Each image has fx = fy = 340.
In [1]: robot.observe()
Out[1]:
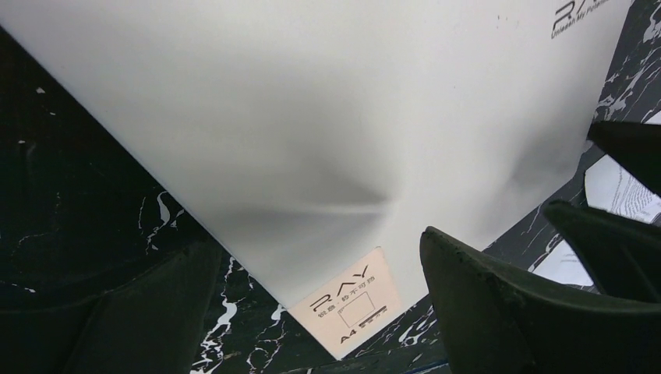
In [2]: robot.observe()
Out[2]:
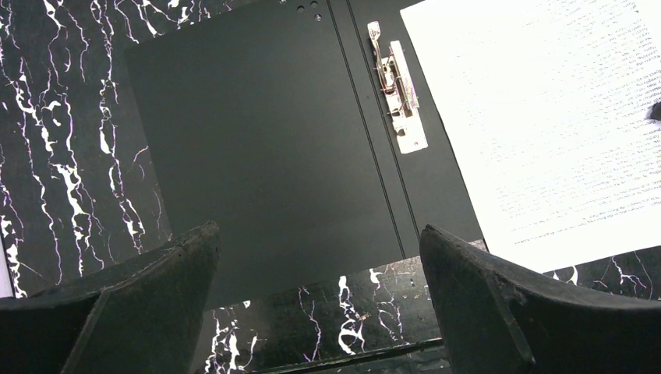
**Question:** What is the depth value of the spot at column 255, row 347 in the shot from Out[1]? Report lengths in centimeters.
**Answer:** 22.0 centimetres.

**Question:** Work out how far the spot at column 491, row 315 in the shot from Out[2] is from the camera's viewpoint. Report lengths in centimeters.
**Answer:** 8.7 centimetres.

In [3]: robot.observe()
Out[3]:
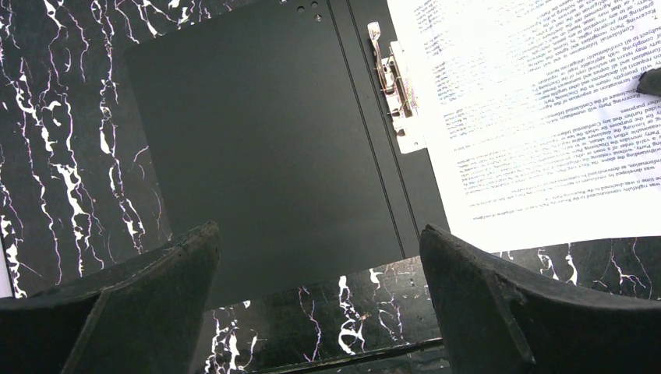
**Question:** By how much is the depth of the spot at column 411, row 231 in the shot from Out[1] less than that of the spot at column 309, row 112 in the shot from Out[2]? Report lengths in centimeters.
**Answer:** 16.0 centimetres.

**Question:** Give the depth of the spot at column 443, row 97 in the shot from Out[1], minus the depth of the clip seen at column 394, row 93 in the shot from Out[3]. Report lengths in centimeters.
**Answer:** -19.7 centimetres.

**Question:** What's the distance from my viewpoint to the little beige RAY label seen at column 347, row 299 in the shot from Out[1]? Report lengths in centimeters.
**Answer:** 19.6 centimetres.

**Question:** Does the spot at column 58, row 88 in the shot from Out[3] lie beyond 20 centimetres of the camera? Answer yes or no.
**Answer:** Yes.

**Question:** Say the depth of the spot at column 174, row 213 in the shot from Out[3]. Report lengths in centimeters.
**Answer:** 36.9 centimetres.

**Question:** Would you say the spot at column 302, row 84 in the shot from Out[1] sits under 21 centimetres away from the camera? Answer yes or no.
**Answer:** Yes.

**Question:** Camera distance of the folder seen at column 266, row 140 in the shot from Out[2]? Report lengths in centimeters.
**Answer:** 35.7 centimetres.

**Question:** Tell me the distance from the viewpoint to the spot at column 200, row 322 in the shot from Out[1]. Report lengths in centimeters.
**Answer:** 12.6 centimetres.

